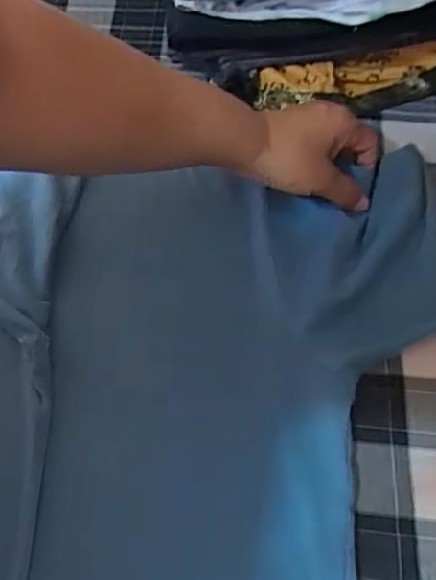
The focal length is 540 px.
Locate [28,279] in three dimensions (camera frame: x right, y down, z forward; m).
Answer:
(-0.156, -0.006, 0.419)

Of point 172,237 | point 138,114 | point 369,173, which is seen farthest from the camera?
point 369,173

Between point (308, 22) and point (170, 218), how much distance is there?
194 mm

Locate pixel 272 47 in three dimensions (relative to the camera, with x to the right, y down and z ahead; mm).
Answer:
(41, -205, 500)

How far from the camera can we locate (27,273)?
423 mm

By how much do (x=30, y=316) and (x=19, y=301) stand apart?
1.6cm

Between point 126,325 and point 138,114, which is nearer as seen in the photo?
point 138,114

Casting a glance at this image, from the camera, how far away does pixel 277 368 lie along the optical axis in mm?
398

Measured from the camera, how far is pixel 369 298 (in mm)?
435

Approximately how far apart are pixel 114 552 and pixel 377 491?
0.605 feet

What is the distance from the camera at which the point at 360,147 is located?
0.462 meters

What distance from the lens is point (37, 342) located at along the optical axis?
383 millimetres

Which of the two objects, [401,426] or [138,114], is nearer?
[138,114]

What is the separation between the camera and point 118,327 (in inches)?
15.96

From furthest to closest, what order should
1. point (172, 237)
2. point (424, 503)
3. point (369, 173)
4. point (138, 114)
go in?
1. point (369, 173)
2. point (172, 237)
3. point (424, 503)
4. point (138, 114)

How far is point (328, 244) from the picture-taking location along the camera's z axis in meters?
0.443

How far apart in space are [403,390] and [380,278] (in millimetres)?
91

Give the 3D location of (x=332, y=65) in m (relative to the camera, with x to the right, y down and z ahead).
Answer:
(0.097, -0.197, 0.527)

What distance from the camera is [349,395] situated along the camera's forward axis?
39.6 centimetres

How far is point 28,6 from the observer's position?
276 millimetres

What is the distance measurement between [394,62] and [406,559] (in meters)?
0.431

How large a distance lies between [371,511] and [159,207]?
0.884 ft

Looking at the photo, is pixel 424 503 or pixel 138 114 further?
pixel 424 503
